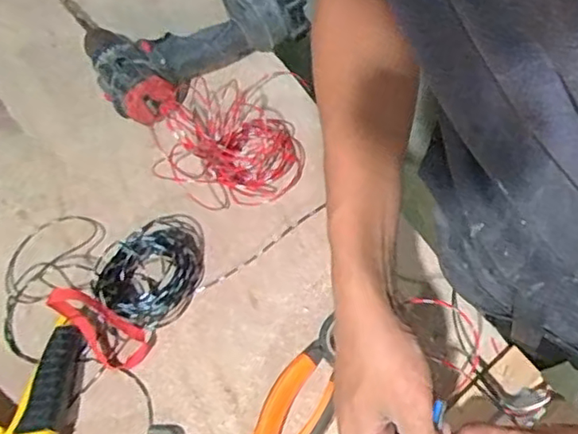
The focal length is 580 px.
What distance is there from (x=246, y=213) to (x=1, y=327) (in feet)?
0.82

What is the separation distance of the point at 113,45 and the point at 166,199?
7.51 inches

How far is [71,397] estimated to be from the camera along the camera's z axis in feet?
1.83

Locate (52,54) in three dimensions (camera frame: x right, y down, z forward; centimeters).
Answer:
(-28.5, -20.6, 75.0)

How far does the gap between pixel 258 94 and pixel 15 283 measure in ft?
0.99

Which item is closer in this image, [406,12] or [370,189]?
[406,12]

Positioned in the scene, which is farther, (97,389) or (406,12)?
(97,389)

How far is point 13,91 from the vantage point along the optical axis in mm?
713

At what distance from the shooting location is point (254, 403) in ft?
1.73

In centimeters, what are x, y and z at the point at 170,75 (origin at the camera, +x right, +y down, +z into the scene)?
(-12.4, -15.8, 64.4)

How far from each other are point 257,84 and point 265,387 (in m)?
0.33

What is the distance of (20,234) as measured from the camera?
64.3cm

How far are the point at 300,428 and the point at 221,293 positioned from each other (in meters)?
0.14

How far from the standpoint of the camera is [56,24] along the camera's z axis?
2.563 feet

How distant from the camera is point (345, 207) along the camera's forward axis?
37.8 centimetres

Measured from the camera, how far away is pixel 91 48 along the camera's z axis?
2.238ft

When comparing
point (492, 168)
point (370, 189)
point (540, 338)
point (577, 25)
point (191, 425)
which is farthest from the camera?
point (191, 425)

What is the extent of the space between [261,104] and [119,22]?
223 millimetres

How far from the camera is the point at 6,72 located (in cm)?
73.4

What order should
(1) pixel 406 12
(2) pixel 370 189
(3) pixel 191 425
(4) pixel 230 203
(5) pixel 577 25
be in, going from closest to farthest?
(5) pixel 577 25, (1) pixel 406 12, (2) pixel 370 189, (3) pixel 191 425, (4) pixel 230 203

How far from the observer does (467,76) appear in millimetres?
293

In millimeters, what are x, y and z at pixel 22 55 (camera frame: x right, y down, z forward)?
(-321, -206, 758)
